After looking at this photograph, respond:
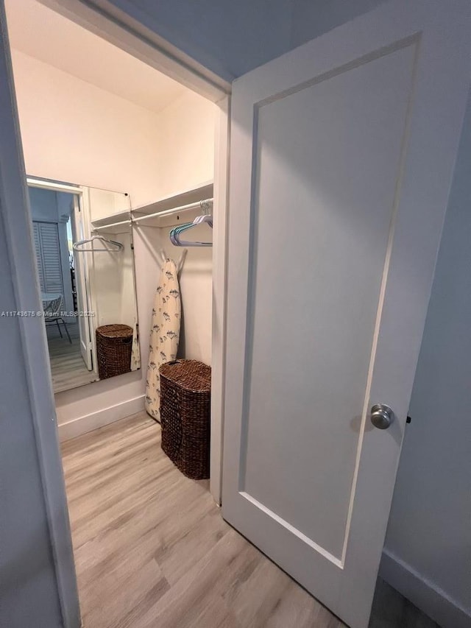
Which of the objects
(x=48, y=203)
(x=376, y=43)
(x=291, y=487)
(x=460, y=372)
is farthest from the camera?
(x=48, y=203)

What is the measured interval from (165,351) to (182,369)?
1.04 ft

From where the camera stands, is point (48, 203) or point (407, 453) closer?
point (407, 453)

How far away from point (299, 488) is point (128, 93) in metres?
2.71

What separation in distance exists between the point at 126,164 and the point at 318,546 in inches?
106

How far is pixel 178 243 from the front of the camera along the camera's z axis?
5.18 ft

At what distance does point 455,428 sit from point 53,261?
2.38 meters

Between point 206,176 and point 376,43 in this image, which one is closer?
point 376,43

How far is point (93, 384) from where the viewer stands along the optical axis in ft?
6.93

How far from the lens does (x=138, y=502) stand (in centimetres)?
155

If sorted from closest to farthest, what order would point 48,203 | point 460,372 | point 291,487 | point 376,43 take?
point 376,43, point 460,372, point 291,487, point 48,203

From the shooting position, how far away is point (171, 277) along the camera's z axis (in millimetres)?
2115

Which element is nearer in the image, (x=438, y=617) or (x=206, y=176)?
(x=438, y=617)

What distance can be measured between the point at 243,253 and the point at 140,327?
60.3 inches

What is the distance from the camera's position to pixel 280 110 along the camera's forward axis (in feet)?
3.10

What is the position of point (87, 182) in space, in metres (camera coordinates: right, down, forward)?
(-1.10, -0.98, 1.91)

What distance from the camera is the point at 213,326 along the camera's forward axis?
4.46ft

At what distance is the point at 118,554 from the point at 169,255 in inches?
77.1

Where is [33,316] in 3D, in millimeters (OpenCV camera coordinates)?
(-574, 6, 732)

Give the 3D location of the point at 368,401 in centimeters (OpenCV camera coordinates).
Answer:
(45, 29, 86)

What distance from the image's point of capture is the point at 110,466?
1808mm

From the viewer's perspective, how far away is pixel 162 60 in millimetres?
914

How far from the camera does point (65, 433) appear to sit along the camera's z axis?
79.5 inches
